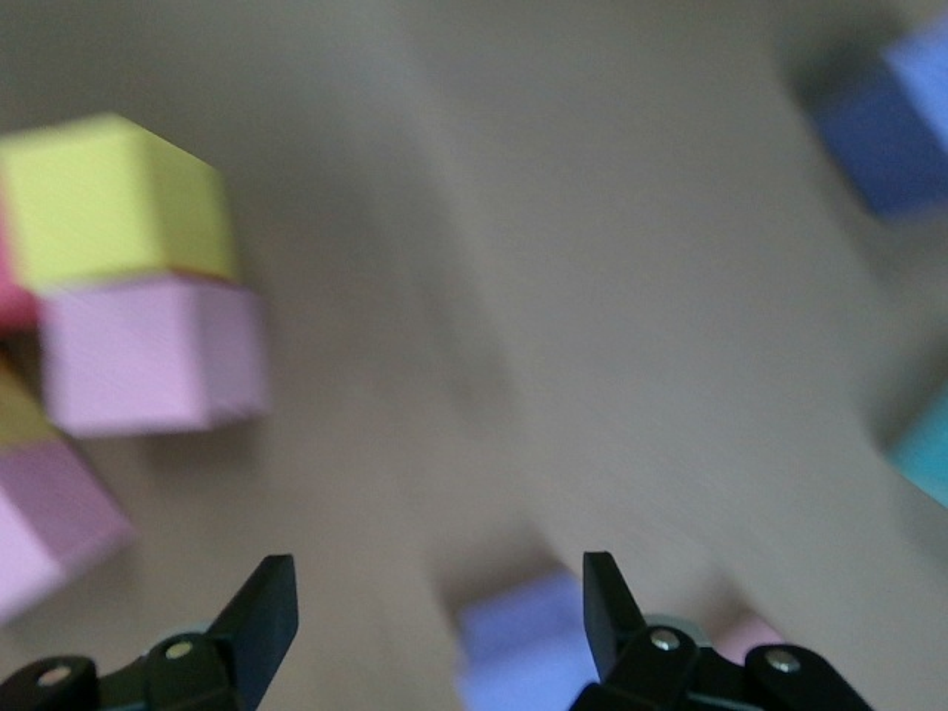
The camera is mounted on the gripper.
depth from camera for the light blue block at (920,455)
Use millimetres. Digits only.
259
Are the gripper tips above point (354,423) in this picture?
no
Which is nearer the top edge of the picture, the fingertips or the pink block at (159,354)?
the pink block at (159,354)
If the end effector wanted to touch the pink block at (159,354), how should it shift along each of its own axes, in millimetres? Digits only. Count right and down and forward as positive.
-116, -53, 72
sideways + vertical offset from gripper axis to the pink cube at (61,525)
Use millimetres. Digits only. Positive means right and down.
-180, 29
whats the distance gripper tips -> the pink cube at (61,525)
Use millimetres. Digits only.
206
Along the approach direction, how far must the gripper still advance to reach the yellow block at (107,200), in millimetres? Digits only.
79
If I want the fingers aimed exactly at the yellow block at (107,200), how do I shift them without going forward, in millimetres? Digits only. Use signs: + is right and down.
-137, -115
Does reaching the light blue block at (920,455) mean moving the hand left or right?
right
